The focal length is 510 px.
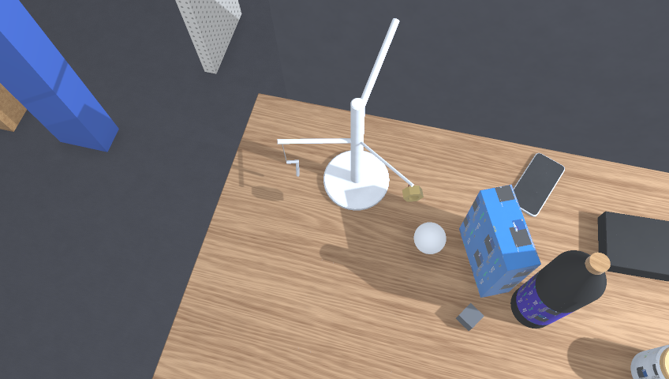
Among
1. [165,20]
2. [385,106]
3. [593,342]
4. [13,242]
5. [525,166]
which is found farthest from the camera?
[165,20]

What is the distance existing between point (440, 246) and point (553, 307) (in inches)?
9.83

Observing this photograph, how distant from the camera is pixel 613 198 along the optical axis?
1.137 m

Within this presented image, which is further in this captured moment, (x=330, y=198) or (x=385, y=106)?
(x=385, y=106)

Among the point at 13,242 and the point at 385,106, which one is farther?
the point at 13,242

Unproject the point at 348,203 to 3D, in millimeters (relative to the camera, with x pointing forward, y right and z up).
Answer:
(1136, 31, -31)

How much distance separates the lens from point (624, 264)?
1.035 m

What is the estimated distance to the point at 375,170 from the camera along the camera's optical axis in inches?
45.99

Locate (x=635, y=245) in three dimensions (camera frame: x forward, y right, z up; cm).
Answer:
(105.0, 61.6, -11.6)

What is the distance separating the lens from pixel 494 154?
119.2cm

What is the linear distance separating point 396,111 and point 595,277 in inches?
34.11

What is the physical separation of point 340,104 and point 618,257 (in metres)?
0.869

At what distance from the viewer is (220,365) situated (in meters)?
1.013

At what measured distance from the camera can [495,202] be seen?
92.3 cm

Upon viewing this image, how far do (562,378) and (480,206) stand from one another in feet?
1.224

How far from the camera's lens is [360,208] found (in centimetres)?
113.2

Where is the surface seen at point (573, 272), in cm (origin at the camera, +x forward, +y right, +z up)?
(79.7, 37.2, -12.9)

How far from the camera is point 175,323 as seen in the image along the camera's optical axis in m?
1.050

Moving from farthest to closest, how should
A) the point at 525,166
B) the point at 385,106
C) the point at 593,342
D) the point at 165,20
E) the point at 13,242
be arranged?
the point at 165,20 > the point at 13,242 > the point at 385,106 > the point at 525,166 > the point at 593,342

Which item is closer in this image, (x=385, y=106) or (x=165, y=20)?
(x=385, y=106)

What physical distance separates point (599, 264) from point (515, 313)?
0.299m

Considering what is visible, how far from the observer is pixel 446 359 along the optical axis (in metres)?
1.005

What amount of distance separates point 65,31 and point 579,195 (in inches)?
92.70
